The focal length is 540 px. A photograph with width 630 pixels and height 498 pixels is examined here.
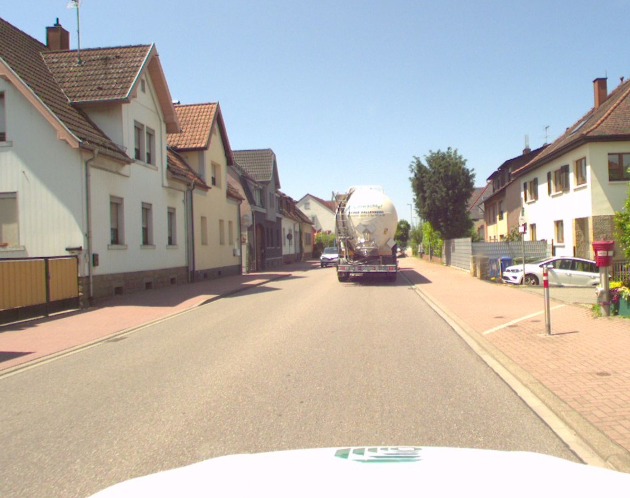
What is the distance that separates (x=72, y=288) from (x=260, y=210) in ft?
78.9

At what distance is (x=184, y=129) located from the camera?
28.0 metres

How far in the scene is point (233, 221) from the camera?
3242cm

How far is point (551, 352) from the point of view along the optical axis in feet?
22.4

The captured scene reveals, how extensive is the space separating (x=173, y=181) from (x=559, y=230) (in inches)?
790

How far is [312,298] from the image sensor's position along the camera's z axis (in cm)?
1595

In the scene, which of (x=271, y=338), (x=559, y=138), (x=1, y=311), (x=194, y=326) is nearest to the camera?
(x=271, y=338)

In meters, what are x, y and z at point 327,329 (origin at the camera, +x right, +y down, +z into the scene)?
(0.28, 1.43, 9.85)

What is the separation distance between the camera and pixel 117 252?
18392mm

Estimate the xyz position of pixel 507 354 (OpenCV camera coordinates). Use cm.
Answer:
(261, 139, 701)

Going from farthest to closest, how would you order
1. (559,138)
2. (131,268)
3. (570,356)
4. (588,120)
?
(559,138) > (588,120) > (131,268) > (570,356)

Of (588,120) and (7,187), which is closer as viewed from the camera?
(7,187)

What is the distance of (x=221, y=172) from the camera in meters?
30.3

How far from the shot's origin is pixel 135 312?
1458 cm

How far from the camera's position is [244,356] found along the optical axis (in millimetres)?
7797

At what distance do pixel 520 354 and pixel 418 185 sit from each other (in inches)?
1109

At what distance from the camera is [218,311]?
1424cm

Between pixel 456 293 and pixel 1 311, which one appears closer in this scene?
pixel 1 311

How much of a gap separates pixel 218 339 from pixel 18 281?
6866 mm

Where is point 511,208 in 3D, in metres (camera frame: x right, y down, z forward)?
(15.30, -3.10, 40.09)

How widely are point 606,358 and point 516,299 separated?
7454mm

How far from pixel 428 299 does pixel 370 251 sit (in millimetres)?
5695

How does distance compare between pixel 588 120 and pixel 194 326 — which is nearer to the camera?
pixel 194 326
